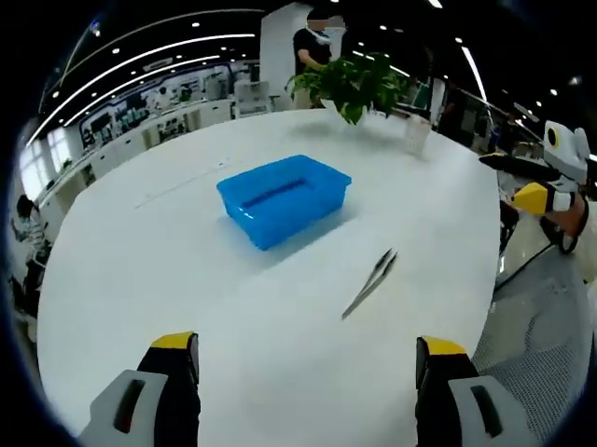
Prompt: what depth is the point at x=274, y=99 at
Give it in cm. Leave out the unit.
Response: 239.0

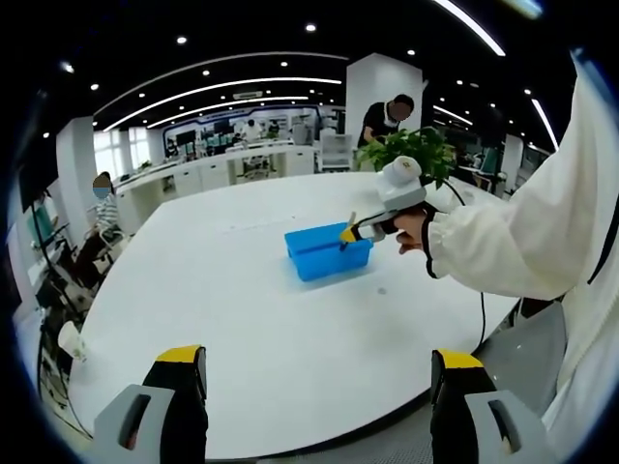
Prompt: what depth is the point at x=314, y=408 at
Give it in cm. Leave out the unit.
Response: 20.2

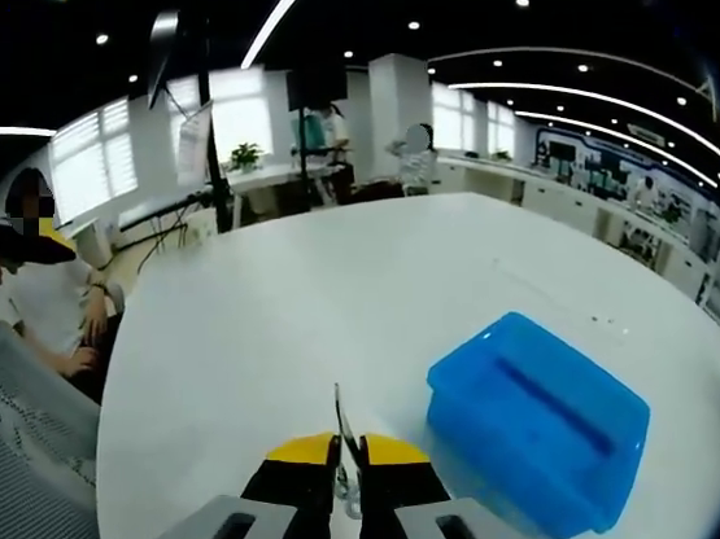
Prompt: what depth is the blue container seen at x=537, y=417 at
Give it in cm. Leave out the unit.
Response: 16.6

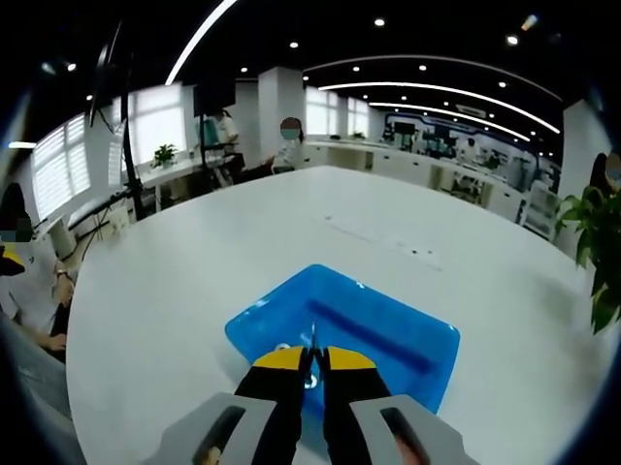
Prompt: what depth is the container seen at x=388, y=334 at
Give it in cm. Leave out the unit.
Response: 18.2

